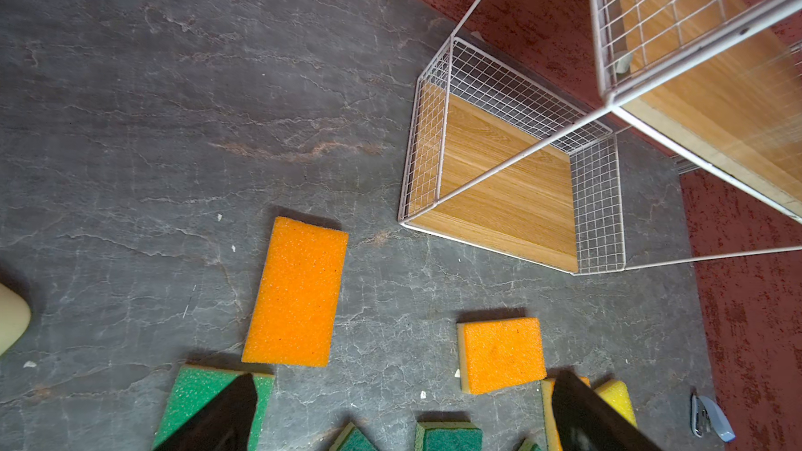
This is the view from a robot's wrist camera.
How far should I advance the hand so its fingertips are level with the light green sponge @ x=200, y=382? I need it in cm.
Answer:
I'd say 9cm.
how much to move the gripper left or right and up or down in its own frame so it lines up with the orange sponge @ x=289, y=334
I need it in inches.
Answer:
Move the gripper 4in left and 4in down.
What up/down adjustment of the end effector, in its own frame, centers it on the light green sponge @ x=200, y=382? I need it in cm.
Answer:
It's 12cm down.
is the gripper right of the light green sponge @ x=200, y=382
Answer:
Yes
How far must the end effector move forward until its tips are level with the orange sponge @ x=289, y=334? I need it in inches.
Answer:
5in from the fingertips.
